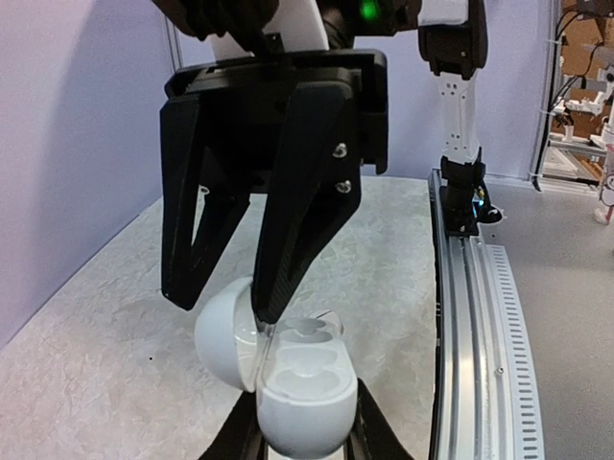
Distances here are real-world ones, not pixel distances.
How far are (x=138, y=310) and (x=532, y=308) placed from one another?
0.637 m

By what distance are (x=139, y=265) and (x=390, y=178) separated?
62.4 centimetres

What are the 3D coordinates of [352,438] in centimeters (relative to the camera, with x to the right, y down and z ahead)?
(1.3, 5.7, 7.4)

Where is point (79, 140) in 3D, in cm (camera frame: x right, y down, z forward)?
(-50.0, -19.0, 59.0)

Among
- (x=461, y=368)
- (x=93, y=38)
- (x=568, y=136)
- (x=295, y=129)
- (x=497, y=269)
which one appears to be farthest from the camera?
(x=568, y=136)

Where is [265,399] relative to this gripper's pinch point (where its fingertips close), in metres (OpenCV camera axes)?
(-0.009, -0.014, -0.027)

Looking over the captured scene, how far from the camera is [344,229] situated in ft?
2.099

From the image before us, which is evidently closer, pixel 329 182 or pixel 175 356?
pixel 329 182

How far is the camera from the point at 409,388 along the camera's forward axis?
34.5 cm

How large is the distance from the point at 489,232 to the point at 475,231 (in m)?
0.038

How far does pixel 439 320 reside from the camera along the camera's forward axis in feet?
1.435

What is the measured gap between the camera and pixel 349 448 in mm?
79

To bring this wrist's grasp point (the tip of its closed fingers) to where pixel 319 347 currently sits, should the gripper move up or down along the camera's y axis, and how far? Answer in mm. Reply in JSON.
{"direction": "up", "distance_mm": 21}

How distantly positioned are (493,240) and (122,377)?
67.5cm

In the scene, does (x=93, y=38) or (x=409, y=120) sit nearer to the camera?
(x=93, y=38)

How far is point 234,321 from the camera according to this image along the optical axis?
8.2 centimetres

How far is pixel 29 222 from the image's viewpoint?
48.8cm

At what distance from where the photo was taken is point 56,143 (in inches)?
20.96

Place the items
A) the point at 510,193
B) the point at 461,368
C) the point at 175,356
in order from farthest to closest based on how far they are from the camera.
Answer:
the point at 510,193 → the point at 175,356 → the point at 461,368

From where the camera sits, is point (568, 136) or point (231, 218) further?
point (568, 136)

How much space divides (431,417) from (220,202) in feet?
1.092

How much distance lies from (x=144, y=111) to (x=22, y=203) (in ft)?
1.386

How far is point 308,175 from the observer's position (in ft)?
0.322

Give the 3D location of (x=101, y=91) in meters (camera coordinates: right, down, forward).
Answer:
(-0.479, -0.317, 0.624)

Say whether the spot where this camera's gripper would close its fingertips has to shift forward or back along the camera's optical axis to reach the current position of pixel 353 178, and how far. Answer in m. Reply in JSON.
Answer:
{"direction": "forward", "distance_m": 0.040}

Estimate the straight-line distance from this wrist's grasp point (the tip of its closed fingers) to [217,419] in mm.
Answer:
313

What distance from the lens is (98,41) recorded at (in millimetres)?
580
